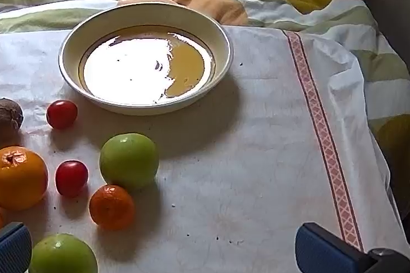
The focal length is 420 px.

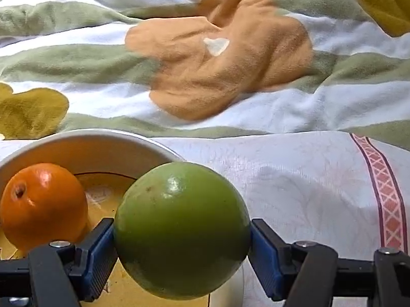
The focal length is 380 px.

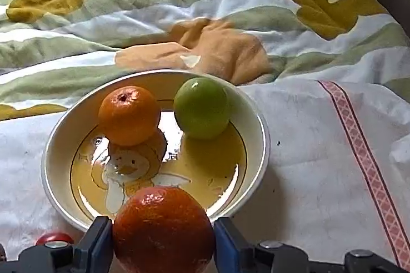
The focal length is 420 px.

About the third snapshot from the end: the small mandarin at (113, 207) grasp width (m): 0.040
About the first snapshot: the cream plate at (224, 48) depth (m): 0.480
